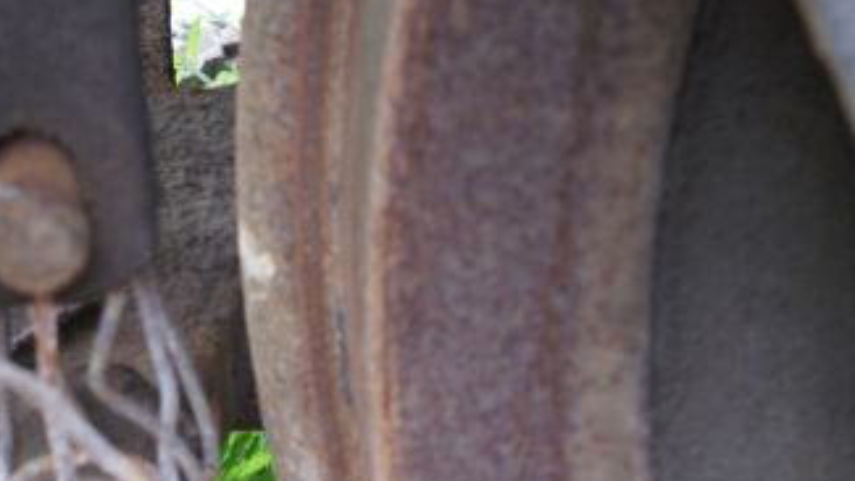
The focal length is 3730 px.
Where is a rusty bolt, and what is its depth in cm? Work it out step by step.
Pixel: (35, 219)
Opposite edges: (32, 137), (40, 295)
Apparent size = √((40 - 32)² + (295 - 137)²) = 158 px
Actual size ≈ 5.1 cm
Distance = focal length · actual size / apparent size = 3730 · 5.1 / 158 = 120.4 cm
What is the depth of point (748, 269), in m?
1.211
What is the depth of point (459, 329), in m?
1.160
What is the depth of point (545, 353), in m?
1.169
